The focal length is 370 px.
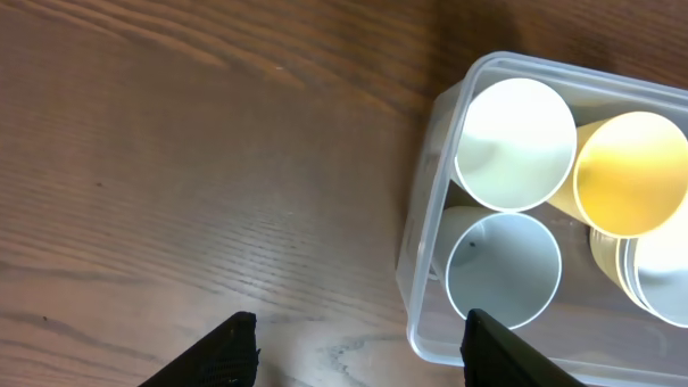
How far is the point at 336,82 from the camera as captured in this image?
0.29 metres

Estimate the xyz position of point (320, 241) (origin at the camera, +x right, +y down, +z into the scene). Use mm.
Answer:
(-20, 40, 309)

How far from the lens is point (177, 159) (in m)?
0.29

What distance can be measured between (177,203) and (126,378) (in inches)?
6.36

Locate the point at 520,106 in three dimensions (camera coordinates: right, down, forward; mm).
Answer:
(111, -55, 230)

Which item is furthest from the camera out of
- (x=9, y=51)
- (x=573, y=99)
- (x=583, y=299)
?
(x=583, y=299)

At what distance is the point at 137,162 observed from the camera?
290mm

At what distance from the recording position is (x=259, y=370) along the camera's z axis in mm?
323

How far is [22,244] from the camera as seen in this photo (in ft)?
0.96

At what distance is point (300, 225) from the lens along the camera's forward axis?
30.6cm

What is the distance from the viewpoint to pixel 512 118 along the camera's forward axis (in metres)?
0.25

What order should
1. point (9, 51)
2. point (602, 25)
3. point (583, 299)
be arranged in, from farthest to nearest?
point (583, 299), point (602, 25), point (9, 51)

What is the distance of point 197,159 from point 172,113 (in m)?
0.04

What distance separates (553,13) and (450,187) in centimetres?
16.1

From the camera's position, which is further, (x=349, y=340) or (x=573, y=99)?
(x=349, y=340)

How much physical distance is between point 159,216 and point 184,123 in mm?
77

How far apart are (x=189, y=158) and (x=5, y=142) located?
0.14 m

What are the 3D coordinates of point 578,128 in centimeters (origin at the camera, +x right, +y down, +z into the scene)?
(15.7, -4.4, 24.3)

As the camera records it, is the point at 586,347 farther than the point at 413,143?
Yes

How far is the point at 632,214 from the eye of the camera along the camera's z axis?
0.23 m

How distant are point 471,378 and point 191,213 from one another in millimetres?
272

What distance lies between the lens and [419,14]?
0.29 meters

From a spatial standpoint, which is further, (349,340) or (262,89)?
(349,340)
